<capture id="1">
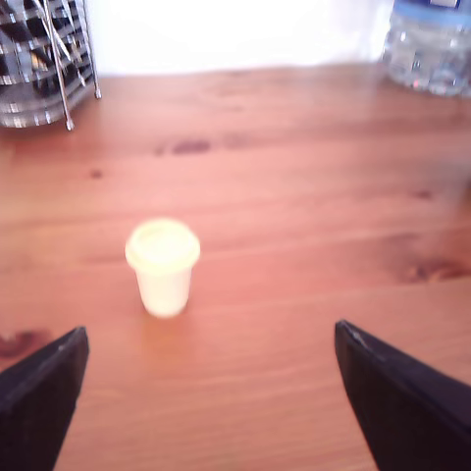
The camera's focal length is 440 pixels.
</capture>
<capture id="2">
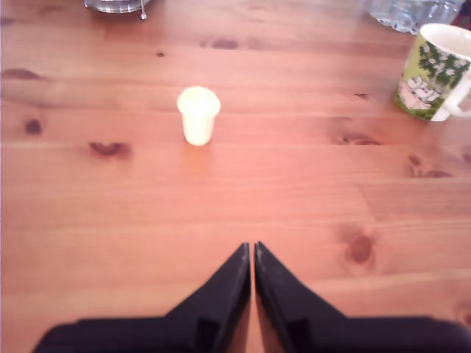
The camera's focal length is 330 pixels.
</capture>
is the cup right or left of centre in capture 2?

Right

